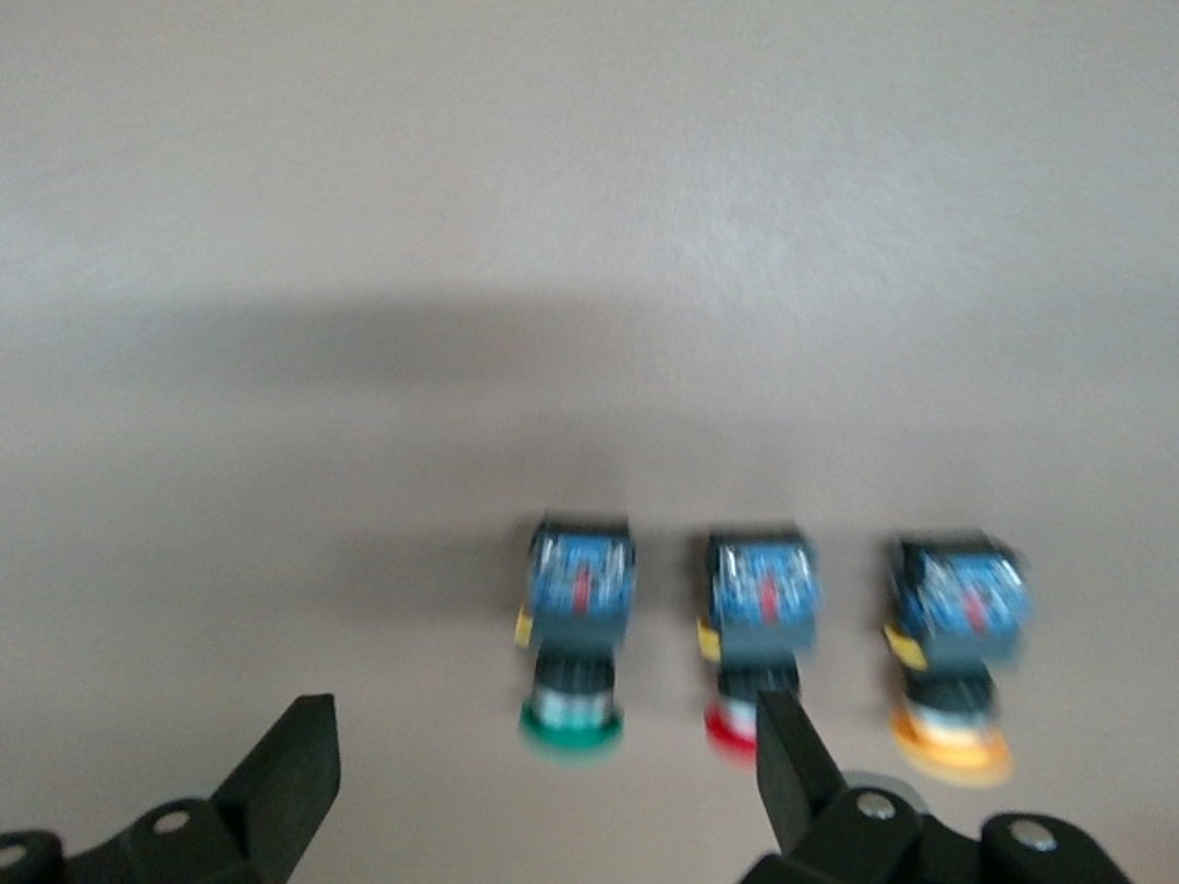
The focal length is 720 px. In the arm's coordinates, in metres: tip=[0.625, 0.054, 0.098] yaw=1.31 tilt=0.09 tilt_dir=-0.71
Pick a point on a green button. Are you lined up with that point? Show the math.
Green button: pixel (571, 636)
Spot straight below the gripper: (566, 587)
Error right in the picture: about 0.002 m
Error up in the picture: about -0.018 m
Picture right, in the arm's axes = (cos(yaw), sin(yaw)) = (cos(1.31), sin(1.31)) = (0.258, 0.966)
Picture up, in the arm's axes = (-sin(yaw), cos(yaw)) = (-0.966, 0.258)
Move = error right * picture right + error up * picture up = 0.002 * (0.258, 0.966) + (-0.018) * (-0.966, 0.258) = (0.018, -0.003) m
Target = tip + move = (0.625, 0.054) + (0.018, -0.003) = (0.643, 0.051) m
Distance to move = sqrt(0.018^2 + (-0.003)^2) = 0.018 m
Lined up (within 0.02 m)? 0.018 < 0.02, so yes
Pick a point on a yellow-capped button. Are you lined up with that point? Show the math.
Yellow-capped button: pixel (955, 645)
Spot straight below the gripper: (566, 587)
Error right in the picture: about 0.129 m
Error up in the picture: about -0.022 m
Picture right, in the arm's axes = (cos(yaw), sin(yaw)) = (cos(1.31), sin(1.31)) = (0.258, 0.966)
Picture up, in the arm's axes = (-sin(yaw), cos(yaw)) = (-0.966, 0.258)
Move = error right * picture right + error up * picture up = 0.129 * (0.258, 0.966) + (-0.022) * (-0.966, 0.258) = (0.055, 0.119) m
Target = tip + move = (0.625, 0.054) + (0.055, 0.119) = (0.680, 0.173) m
Distance to move = sqrt(0.055^2 + 0.119^2) = 0.131 m
Lined up (within 0.02 m)? 0.131 >= 0.02, so no
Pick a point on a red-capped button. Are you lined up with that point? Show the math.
Red-capped button: pixel (756, 636)
Spot straight below the gripper: (566, 587)
Error right in the picture: about 0.063 m
Error up in the picture: about -0.018 m
Picture right, in the arm's axes = (cos(yaw), sin(yaw)) = (cos(1.31), sin(1.31)) = (0.258, 0.966)
Picture up, in the arm's axes = (-sin(yaw), cos(yaw)) = (-0.966, 0.258)
Move = error right * picture right + error up * picture up = 0.063 * (0.258, 0.966) + (-0.018) * (-0.966, 0.258) = (0.034, 0.056) m
Target = tip + move = (0.625, 0.054) + (0.034, 0.056) = (0.659, 0.110) m
Distance to move = sqrt(0.034^2 + 0.056^2) = 0.066 m
Lined up (within 0.02 m)? 0.066 >= 0.02, so no
